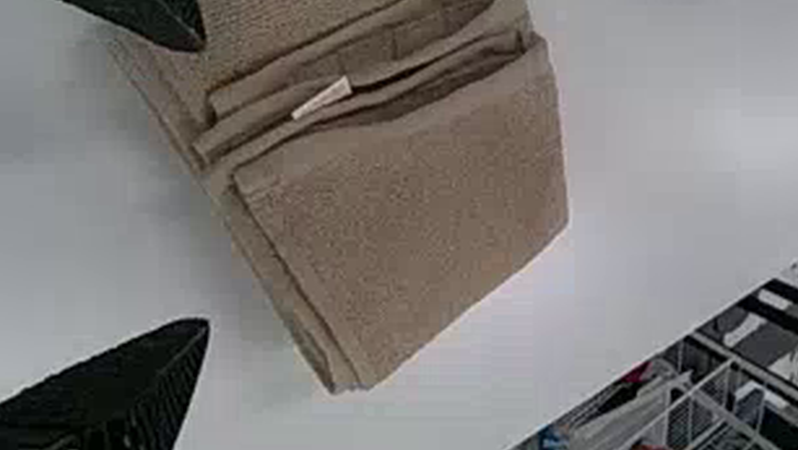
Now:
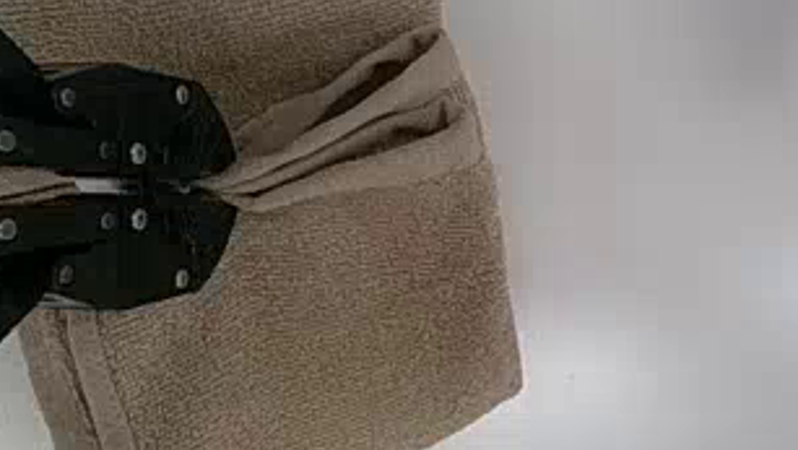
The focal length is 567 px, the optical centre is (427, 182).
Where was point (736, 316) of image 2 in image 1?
[697, 153]
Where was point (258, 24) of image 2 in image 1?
out of view
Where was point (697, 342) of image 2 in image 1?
[671, 176]
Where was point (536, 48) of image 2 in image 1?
out of view
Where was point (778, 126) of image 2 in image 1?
[719, 2]
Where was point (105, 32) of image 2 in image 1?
[283, 7]
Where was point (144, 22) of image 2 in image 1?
out of view
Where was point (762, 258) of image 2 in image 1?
[712, 106]
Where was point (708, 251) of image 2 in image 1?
[675, 106]
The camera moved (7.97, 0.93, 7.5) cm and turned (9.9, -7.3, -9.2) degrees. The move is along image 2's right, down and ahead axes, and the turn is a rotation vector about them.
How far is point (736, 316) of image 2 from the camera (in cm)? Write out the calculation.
Same point in image 1: (697, 153)
Lens distortion: small
Corrected for the turn = (697, 153) rotated by (-9.9, 7.3, 9.2) degrees = (789, 306)
Parallax in x = 789 − 736 = 53 px
Pixels from centre = 789 − 427 = 362 px
Depth = (focal length × move right − pixels from centre × move ahead) / parallax = (567 × 7.97 − 362 × 7.5) / 53 = (4518.99 − 2715) / 53 = 1803.99 / 53 = 34.0 cm
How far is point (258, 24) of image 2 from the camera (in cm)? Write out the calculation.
Same point in image 1: out of view, so can't triangulate
Depth ≈ 18.4 cm
